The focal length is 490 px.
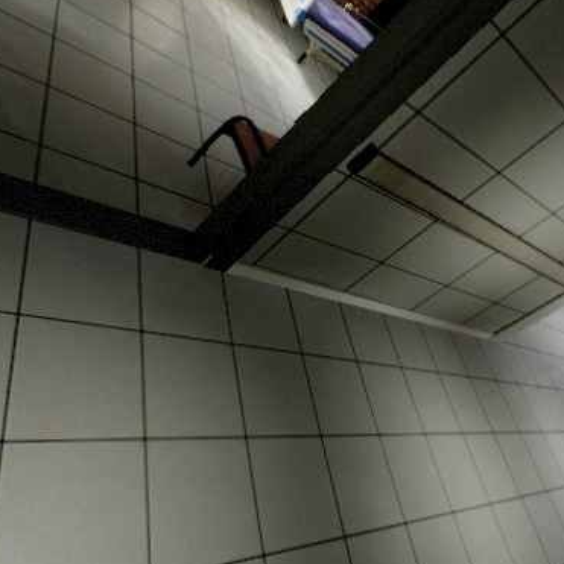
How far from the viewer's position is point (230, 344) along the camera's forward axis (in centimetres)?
271

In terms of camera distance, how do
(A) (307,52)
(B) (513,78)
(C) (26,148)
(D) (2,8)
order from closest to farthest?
(B) (513,78) < (C) (26,148) < (D) (2,8) < (A) (307,52)

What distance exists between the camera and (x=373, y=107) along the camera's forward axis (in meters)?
2.11

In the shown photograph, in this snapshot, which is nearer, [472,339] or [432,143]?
[432,143]

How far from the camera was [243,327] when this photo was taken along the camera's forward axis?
9.33 ft

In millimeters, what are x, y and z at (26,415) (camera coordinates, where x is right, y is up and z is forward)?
(-891, -467, 1948)

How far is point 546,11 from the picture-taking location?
185 cm

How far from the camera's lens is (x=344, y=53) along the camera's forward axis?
570 centimetres

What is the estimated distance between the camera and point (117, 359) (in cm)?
228

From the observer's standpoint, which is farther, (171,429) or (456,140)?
(456,140)

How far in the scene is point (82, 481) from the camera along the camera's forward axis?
1943 millimetres

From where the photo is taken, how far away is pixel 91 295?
2368 millimetres

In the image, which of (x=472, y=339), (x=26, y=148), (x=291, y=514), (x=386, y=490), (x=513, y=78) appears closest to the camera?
(x=513, y=78)

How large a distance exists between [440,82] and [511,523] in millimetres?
3113

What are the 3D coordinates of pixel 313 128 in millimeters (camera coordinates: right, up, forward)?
(162, 737, 2269)

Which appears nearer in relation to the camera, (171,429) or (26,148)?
(171,429)

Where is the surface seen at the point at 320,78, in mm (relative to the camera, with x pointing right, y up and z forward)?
(508, 2615, 6023)

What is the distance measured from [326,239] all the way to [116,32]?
2265 millimetres

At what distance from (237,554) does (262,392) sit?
2.48 feet

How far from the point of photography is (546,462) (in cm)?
427

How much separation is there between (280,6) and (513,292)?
16.7 feet

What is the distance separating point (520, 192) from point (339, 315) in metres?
1.49

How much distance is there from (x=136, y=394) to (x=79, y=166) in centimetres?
129
